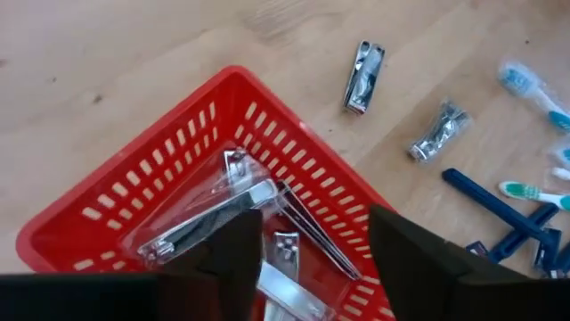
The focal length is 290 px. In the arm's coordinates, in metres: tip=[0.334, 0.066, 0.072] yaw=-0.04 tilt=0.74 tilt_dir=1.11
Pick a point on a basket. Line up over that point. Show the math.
Basket: at (232, 111)
Where the gripper would land: (259, 230)
Error right in the image ≈ -0.026 m
Error up in the image ≈ 0.060 m
Image right, in the arm's axes = (cos(yaw), sin(yaw)) = (cos(-0.04), sin(-0.04)) = (0.999, -0.040)
Image up, in the arm's axes = (-sin(yaw), cos(yaw)) = (0.040, 0.999)
Move = error right * image right + error up * image up = -0.026 * (0.999, -0.040) + 0.060 * (0.040, 0.999) = (-0.024, 0.061) m
New position = tip + move = (0.334, 0.066) + (-0.024, 0.061) = (0.310, 0.127) m
Length of the move = sqrt((-0.024)^2 + 0.061^2) = 0.066 m
Lined up to begin with (within 0.02 m)? 0.066 >= 0.02, so no
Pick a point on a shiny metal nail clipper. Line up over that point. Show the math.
Shiny metal nail clipper: at (370, 53)
Where the gripper would land: (259, 230)
Error right in the image ≈ 0.089 m
Error up in the image ≈ 0.148 m
Image right, in the arm's axes = (cos(yaw), sin(yaw)) = (cos(-0.04), sin(-0.04)) = (0.999, -0.040)
Image up, in the arm's axes = (-sin(yaw), cos(yaw)) = (0.040, 0.999)
Move = error right * image right + error up * image up = 0.089 * (0.999, -0.040) + 0.148 * (0.040, 0.999) = (0.095, 0.144) m
New position = tip + move = (0.334, 0.066) + (0.095, 0.144) = (0.429, 0.210) m
Length of the move = sqrt(0.095^2 + 0.144^2) = 0.173 m
Lined up to begin with (within 0.02 m)? 0.173 >= 0.02, so no
